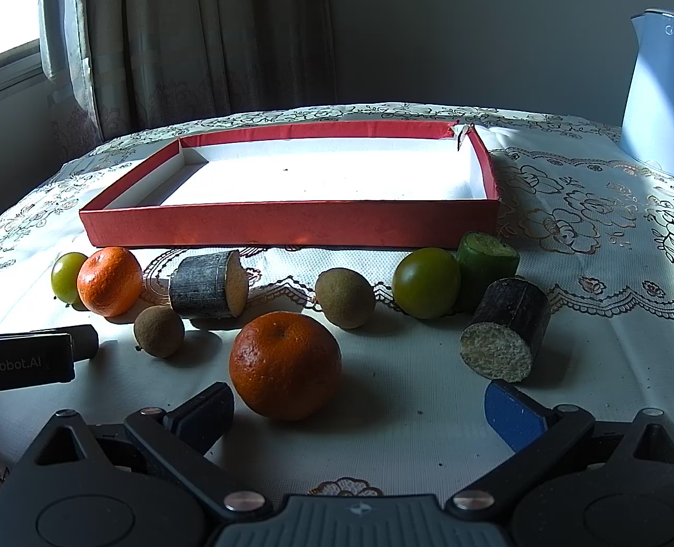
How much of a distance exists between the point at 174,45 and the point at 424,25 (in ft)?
2.524

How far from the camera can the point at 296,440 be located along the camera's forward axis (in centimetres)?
14.1

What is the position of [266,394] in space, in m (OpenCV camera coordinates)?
(-0.026, 0.043, 0.134)

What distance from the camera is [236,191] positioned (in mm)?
338

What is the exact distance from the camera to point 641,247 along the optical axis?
0.231 metres

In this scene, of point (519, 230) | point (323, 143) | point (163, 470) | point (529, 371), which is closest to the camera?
point (163, 470)

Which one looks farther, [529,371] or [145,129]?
[145,129]

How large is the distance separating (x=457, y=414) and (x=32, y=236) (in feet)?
1.433

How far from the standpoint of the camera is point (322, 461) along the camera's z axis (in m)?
0.132

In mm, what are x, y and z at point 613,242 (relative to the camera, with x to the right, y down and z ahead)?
(205, -26, 238)

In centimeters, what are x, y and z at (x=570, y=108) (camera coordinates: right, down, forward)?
(73.4, -54.2, 100.5)

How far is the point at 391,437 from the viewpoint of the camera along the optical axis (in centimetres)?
13.9

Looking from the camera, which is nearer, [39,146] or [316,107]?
[316,107]

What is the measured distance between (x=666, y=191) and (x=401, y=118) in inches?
14.35

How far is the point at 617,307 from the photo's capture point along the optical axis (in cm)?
18.1

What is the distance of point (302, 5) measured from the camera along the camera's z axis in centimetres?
104.6

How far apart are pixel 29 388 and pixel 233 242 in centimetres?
16.5

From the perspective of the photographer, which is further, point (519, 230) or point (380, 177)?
point (380, 177)

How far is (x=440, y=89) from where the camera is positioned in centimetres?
114.3

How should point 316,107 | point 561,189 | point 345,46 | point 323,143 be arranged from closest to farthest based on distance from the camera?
point 561,189 < point 323,143 < point 316,107 < point 345,46

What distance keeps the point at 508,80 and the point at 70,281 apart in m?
1.256

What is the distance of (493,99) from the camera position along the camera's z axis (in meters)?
1.094

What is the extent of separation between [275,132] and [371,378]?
314 mm
